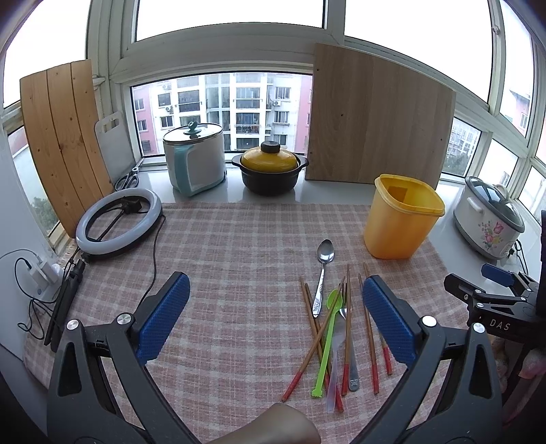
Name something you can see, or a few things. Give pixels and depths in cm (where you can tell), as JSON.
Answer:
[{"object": "silver spoon", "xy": [325, 251], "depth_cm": 39.0}, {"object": "ring light", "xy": [117, 225]}, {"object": "green spoon", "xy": [329, 340], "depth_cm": 25.2}]

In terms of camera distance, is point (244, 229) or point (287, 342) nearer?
point (287, 342)

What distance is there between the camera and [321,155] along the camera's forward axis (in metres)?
0.59

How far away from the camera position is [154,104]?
572mm

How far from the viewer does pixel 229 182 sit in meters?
0.59

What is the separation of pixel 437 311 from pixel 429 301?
0.03m

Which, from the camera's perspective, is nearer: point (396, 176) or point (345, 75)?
point (396, 176)

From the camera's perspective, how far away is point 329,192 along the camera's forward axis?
579 mm

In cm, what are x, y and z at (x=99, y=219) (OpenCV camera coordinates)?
(-47.4, 1.1, 42.8)

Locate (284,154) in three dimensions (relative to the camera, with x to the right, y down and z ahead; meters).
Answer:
(0.029, -0.157, 0.528)

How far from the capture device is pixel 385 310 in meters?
0.08

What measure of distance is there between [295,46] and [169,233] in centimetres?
57.7

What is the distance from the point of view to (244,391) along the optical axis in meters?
0.20

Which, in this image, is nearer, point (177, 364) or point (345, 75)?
point (177, 364)

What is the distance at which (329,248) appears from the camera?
39.5cm

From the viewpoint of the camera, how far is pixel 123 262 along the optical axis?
0.34 m

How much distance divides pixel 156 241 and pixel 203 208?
0.14 metres

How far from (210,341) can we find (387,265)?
35.2 cm
